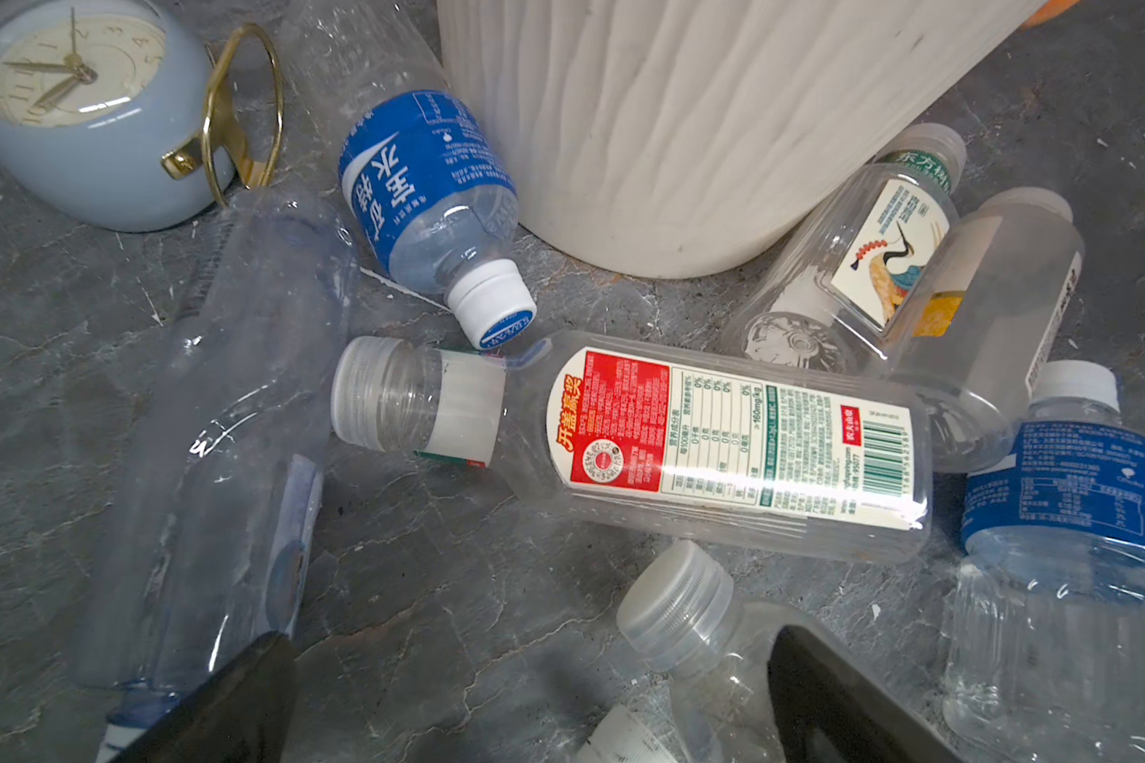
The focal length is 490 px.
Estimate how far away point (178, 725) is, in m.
0.07
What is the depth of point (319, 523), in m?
0.20
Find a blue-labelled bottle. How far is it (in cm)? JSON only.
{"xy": [426, 184], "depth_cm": 17.9}
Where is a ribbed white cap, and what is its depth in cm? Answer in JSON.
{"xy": [624, 761], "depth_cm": 14.5}
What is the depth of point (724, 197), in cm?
19.3
